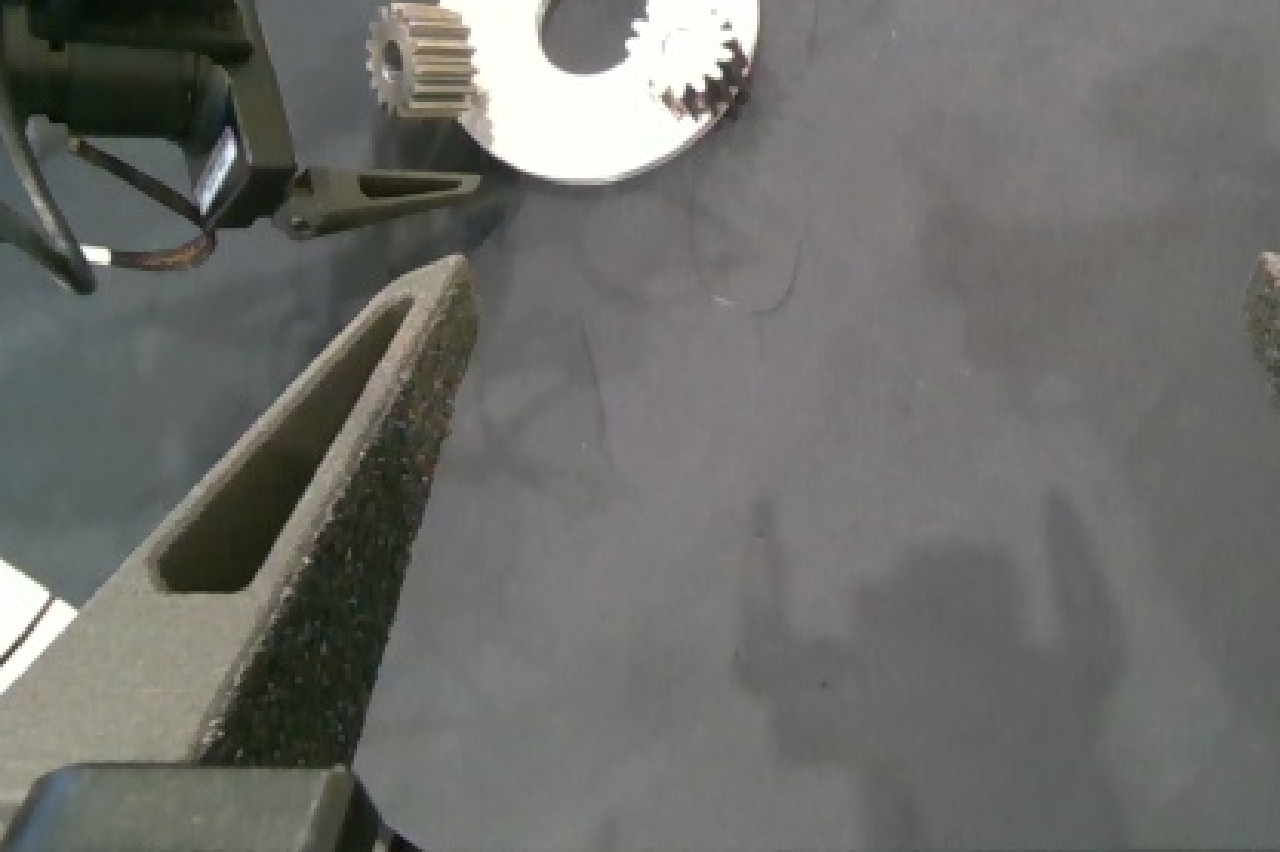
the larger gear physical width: 42 millimeters
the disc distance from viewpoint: 401 millimeters
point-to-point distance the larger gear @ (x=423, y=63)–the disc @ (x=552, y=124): 53 millimeters
